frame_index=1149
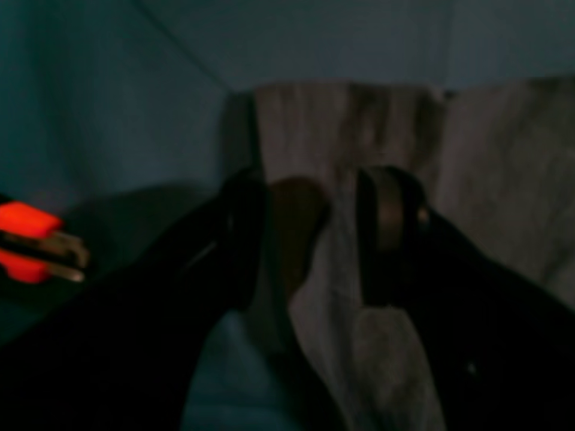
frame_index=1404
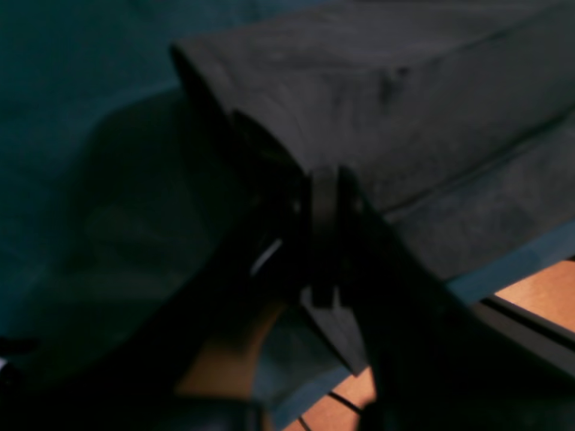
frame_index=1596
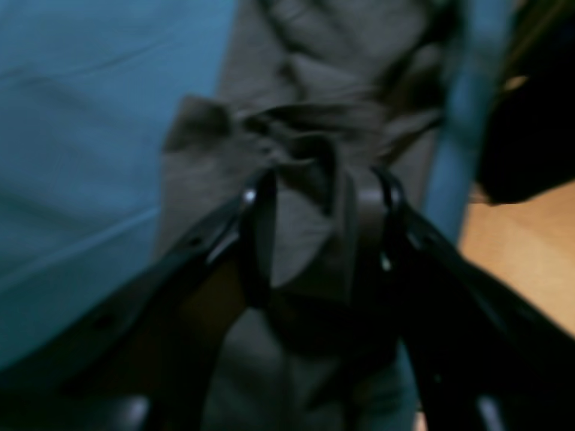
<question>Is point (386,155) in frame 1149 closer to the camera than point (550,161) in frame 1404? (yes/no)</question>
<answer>Yes</answer>
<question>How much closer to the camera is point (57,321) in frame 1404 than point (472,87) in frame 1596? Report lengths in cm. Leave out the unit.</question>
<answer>6.0</answer>
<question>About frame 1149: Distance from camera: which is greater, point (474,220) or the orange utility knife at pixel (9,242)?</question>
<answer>orange utility knife at pixel (9,242)</answer>
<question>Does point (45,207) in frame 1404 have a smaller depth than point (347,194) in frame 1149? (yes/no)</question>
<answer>No</answer>
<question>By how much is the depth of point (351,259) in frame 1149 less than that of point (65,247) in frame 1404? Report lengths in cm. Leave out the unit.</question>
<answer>2.6</answer>
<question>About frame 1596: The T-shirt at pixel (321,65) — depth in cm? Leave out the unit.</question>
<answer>18.7</answer>
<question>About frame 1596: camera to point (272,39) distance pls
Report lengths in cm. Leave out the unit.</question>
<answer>23.2</answer>
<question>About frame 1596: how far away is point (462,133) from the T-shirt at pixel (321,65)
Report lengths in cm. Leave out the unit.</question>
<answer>11.4</answer>
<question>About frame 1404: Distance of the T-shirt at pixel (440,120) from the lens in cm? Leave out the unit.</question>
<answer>16.4</answer>
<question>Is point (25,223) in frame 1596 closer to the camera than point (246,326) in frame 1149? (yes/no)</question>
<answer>No</answer>
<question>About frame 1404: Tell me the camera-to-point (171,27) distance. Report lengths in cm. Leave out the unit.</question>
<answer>15.9</answer>
